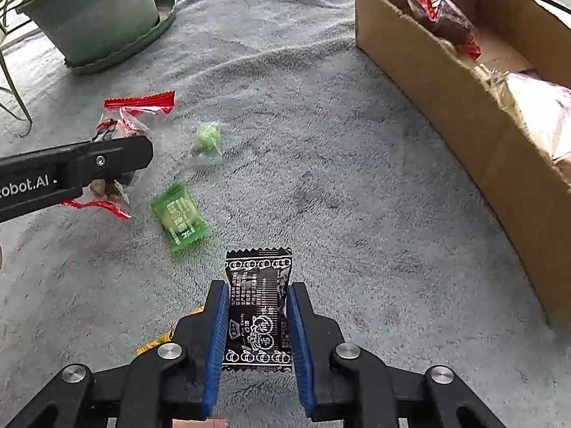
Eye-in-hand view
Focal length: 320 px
> is the green packet @ (x=185, y=226) less than 1 centimetre across
True or false?
False
> To be placed on the green packet @ (x=185, y=226), does the potted plant @ (x=94, y=4) have to go down or up in the frame?
Down
> Taking the green packet @ (x=185, y=226) as the fixed target, in which direction, right or left, must the potted plant @ (x=94, y=4) travel within the frame?
Right
